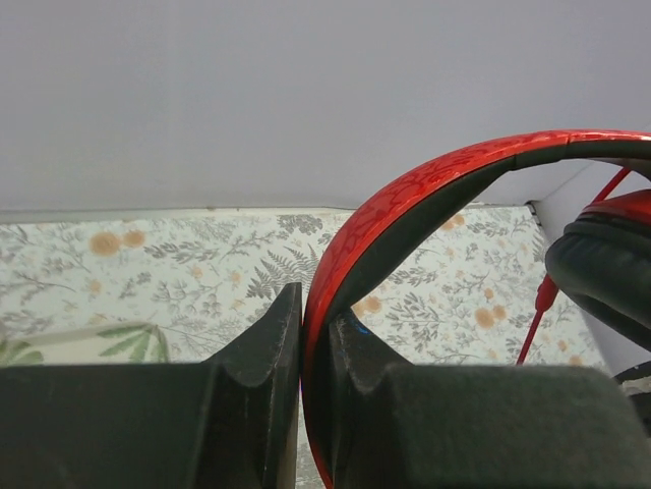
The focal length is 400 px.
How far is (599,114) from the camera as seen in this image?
0.672m

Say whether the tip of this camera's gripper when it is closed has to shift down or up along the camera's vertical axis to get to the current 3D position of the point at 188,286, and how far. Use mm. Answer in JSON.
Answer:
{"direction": "down", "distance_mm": 39}

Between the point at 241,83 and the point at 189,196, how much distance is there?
232 mm

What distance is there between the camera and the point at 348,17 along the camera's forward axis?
1.396ft

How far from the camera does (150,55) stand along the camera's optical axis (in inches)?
16.40

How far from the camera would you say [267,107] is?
515 mm

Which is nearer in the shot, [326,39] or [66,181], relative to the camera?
[326,39]

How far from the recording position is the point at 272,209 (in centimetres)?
70.3

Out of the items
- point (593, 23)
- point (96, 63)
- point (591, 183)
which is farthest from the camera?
point (591, 183)

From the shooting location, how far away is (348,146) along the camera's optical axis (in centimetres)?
61.4

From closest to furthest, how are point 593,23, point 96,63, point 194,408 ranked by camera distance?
point 194,408 < point 96,63 < point 593,23

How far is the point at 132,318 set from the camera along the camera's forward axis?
545 millimetres

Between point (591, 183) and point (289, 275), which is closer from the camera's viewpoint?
point (289, 275)

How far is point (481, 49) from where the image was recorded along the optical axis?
0.499 meters

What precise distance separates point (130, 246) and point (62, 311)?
0.410 feet

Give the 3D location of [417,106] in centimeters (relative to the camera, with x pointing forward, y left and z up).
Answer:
(56.9, -14.3, 20.2)

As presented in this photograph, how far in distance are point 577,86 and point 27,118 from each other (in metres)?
0.747

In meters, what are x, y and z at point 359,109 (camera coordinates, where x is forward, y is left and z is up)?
(0.550, -0.058, 0.191)

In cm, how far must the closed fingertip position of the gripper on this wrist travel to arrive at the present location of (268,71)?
39.3

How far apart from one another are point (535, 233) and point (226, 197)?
0.670m

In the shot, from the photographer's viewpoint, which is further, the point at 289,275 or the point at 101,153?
the point at 289,275

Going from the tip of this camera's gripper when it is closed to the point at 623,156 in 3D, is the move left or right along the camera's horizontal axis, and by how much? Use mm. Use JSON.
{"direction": "right", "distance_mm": 87}

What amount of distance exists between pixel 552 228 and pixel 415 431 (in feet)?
3.381

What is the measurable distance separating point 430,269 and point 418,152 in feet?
0.714

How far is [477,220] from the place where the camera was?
2.748 ft

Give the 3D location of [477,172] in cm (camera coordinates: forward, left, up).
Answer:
(10.6, -4.3, 2.0)

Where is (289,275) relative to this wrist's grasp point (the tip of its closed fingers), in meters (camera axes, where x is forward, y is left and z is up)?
(0.498, 0.044, -0.026)
